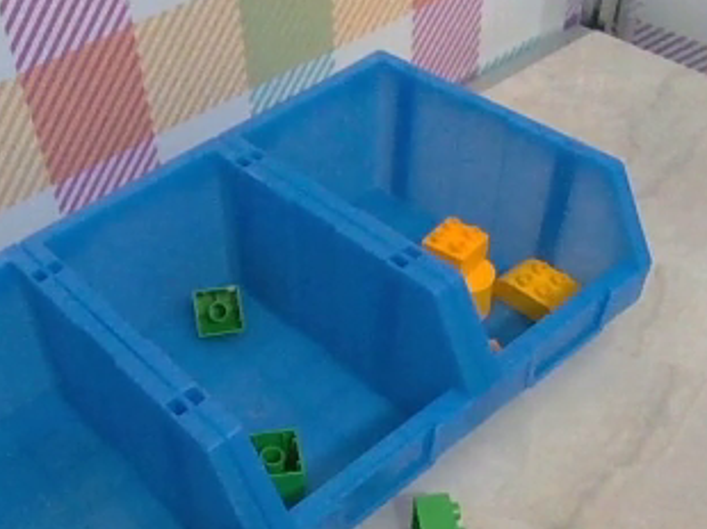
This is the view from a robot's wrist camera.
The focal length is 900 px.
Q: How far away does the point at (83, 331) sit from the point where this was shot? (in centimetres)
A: 46.8cm.
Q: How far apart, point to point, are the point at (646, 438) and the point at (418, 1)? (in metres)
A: 0.425m.
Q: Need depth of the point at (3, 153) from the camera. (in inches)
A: 23.0in.
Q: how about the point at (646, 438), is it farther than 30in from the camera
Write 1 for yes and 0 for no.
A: 0
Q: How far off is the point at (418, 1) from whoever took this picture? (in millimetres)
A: 800mm.
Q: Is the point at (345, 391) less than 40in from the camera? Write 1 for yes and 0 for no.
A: 1
